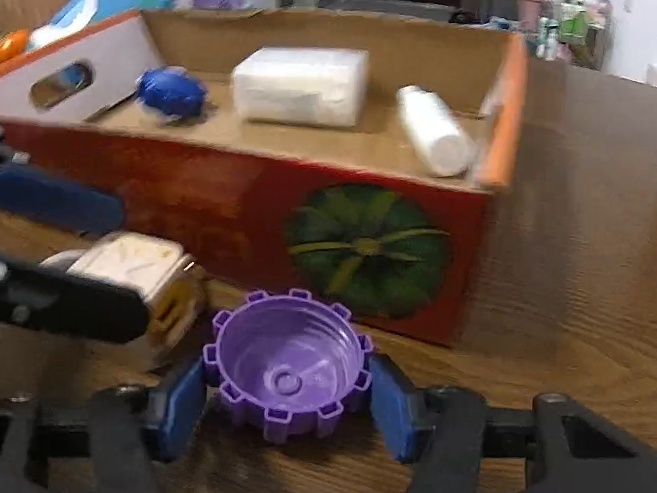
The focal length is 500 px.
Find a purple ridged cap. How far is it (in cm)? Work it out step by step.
Position in the image: (287, 362)
Opposite edges: (212, 335), (361, 397)
Size in pixels = sqrt((361 - 212)**2 + (397 - 335)**2) = 161 px
Actual size ~ 4.4 cm
Distance from the camera = focal length * actual size / size in pixels = 500 * 4.4 / 161 = 13.7 cm
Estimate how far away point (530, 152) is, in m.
0.30
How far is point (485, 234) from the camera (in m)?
0.15
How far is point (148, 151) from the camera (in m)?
0.18
